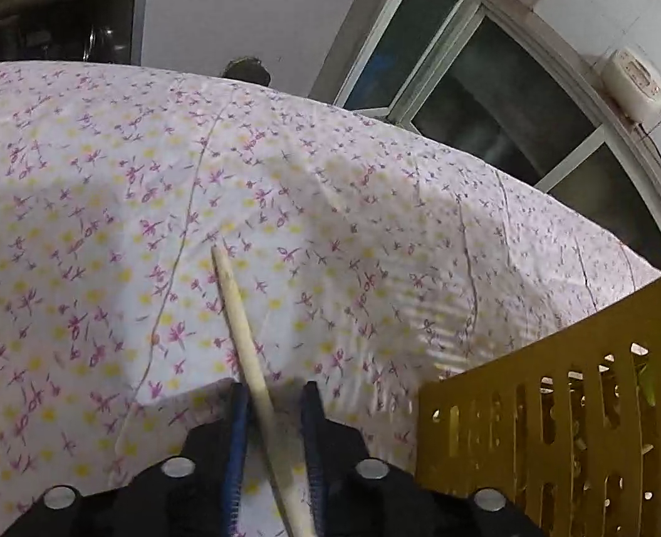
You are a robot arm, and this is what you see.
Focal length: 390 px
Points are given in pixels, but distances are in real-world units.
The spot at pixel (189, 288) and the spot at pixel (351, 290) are 0.062 meters apart.
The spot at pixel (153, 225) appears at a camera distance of 0.131 meters.
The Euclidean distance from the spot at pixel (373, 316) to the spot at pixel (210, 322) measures 0.063 meters.
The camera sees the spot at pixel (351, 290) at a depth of 0.151 meters.
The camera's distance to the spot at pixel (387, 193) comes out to 0.186 meters.
